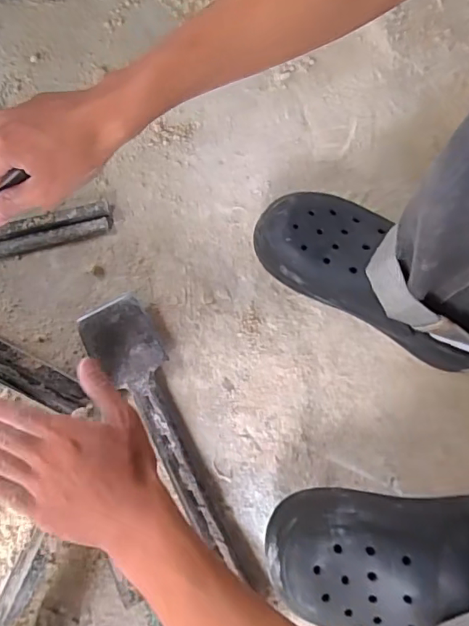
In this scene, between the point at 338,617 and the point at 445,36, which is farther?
the point at 445,36

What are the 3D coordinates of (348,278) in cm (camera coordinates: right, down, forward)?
(11.2, -4.1, 53.2)

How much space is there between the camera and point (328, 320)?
595mm

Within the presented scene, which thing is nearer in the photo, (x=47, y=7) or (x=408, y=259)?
(x=408, y=259)

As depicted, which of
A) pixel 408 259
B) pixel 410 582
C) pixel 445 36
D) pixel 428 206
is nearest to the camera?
pixel 428 206

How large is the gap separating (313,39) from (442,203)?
14.2cm

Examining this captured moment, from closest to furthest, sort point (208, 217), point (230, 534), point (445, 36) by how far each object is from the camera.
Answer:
point (230, 534) → point (208, 217) → point (445, 36)

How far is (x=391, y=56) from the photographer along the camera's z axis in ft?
2.181

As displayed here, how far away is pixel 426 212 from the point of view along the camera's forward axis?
1.144 feet

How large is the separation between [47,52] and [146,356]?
0.442 m

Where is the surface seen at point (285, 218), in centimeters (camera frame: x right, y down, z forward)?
(5.1, -10.6, 53.2)

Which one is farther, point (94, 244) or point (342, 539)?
point (94, 244)

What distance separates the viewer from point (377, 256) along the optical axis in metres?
0.463

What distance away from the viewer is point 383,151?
2.088ft

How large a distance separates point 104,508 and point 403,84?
0.622 meters

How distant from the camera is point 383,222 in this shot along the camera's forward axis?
1.825ft

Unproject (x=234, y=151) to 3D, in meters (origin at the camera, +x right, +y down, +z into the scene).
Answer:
(-0.001, -0.214, 0.623)

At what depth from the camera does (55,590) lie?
527 mm

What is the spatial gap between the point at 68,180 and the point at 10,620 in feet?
1.446

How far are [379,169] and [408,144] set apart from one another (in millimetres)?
50

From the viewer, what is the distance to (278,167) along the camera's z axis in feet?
2.054

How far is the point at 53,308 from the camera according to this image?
55.5 centimetres

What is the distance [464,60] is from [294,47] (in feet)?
1.572
